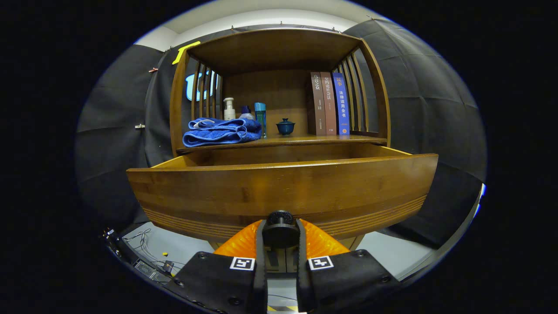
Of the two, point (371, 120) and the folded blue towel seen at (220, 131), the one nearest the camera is the folded blue towel seen at (220, 131).
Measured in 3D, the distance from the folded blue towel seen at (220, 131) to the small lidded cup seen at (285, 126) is 10 inches.
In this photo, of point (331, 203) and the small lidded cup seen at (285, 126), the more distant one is the small lidded cup seen at (285, 126).
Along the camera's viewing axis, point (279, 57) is 16 inches out.
